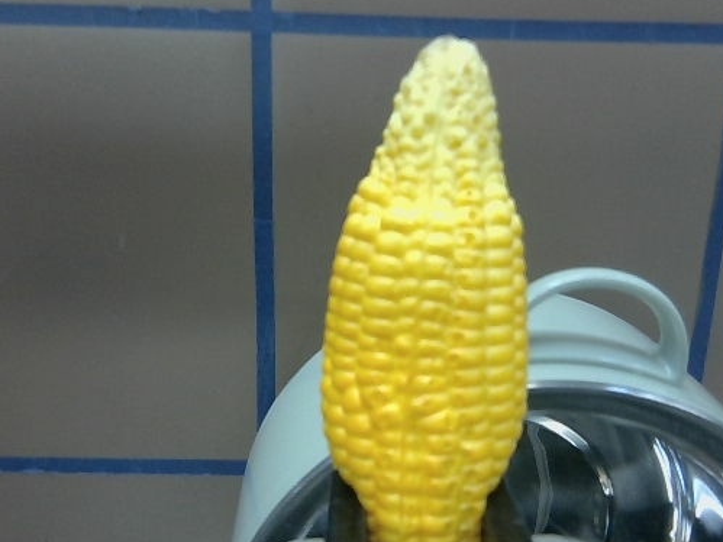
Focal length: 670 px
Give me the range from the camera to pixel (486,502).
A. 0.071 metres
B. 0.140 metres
B
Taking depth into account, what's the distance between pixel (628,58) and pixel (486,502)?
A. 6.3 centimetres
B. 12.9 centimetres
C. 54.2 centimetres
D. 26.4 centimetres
D
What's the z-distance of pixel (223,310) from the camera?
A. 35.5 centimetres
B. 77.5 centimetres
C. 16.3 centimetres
A
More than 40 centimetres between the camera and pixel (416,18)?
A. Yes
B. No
B
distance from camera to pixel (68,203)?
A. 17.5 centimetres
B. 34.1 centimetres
B
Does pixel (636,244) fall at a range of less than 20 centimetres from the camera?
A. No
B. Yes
A
